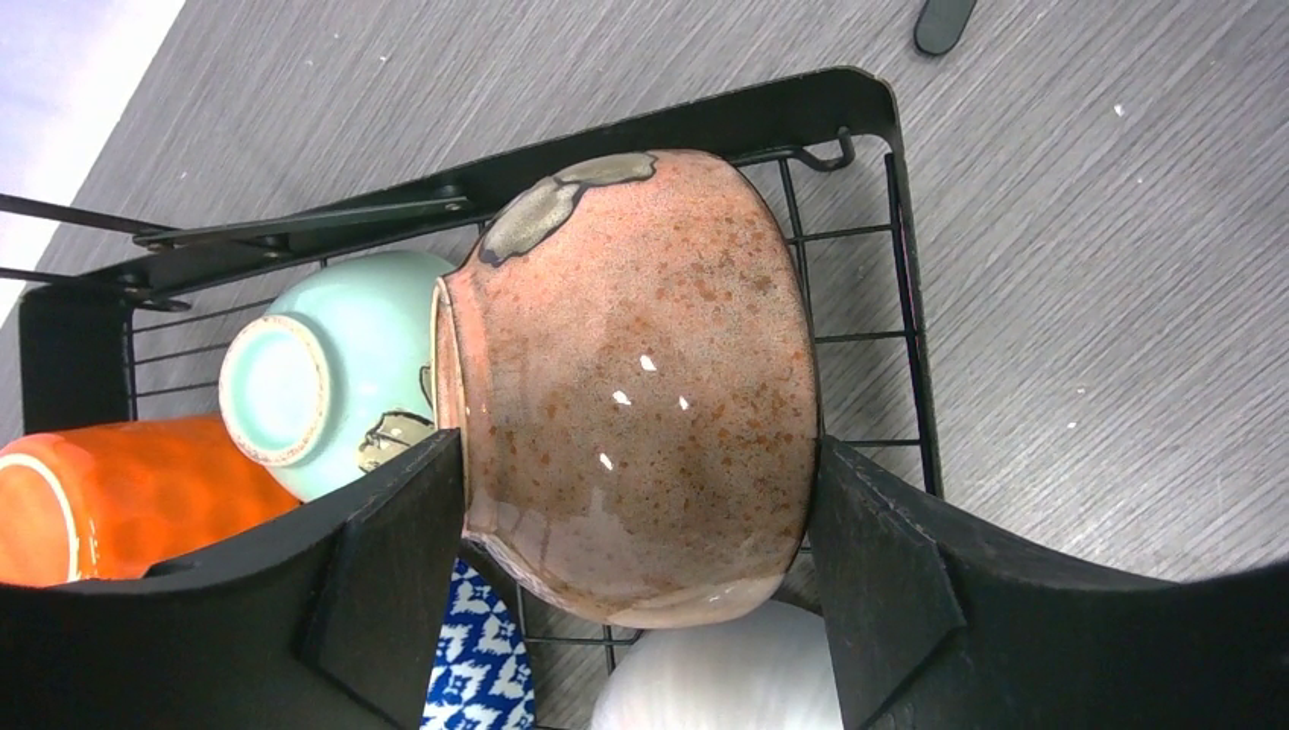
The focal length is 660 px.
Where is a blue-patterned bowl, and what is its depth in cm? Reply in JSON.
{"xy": [481, 680], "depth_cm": 24.3}
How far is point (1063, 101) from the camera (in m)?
0.216
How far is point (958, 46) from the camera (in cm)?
22.8
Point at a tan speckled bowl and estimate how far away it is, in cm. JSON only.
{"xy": [623, 356], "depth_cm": 12.4}
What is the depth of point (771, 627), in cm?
20.5
